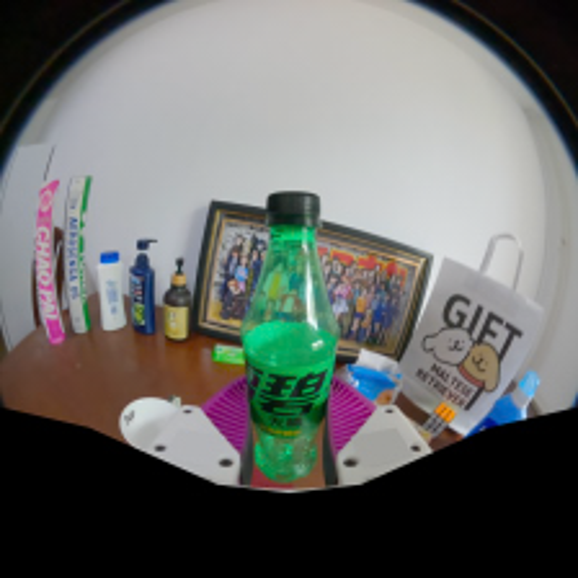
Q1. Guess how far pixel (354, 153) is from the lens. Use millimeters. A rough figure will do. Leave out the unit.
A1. 533

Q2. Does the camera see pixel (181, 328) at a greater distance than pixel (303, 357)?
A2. yes

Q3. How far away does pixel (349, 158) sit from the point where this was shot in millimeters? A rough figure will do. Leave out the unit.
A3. 538

